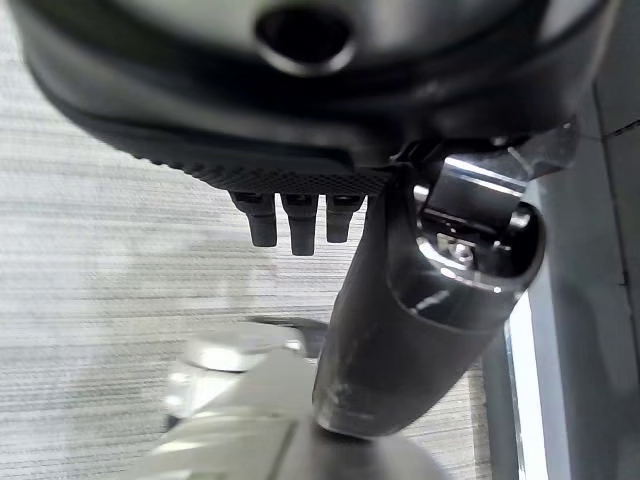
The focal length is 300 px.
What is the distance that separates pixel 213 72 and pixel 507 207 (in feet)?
0.200

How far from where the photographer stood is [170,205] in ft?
1.940

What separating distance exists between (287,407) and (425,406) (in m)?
0.101

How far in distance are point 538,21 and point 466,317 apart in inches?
2.06

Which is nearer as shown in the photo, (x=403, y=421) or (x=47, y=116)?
(x=403, y=421)

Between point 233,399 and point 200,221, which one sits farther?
point 200,221

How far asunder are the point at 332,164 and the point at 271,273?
548 millimetres

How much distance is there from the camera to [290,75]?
46 millimetres

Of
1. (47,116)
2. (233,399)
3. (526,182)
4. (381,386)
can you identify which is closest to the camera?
(526,182)

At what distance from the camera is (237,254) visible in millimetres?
594

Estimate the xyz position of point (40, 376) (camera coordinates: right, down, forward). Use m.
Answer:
(-0.501, 0.213, 0.515)

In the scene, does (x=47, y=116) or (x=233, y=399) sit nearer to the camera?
(x=233, y=399)

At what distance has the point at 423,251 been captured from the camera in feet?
0.206

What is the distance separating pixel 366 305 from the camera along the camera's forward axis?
79 millimetres

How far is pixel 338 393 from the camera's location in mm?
101

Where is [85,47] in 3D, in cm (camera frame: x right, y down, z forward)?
(-3.5, -2.8, 4.2)

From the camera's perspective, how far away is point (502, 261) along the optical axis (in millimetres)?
67

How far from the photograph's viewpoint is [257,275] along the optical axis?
23.30 inches

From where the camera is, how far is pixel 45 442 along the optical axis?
0.499 meters

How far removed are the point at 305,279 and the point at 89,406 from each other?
0.423 m

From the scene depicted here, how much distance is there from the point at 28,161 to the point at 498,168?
2.645 feet

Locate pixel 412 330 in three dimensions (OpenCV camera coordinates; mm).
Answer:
(19, 19, 73)

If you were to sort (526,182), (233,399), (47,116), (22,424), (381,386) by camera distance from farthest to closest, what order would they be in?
1. (47,116)
2. (22,424)
3. (233,399)
4. (381,386)
5. (526,182)
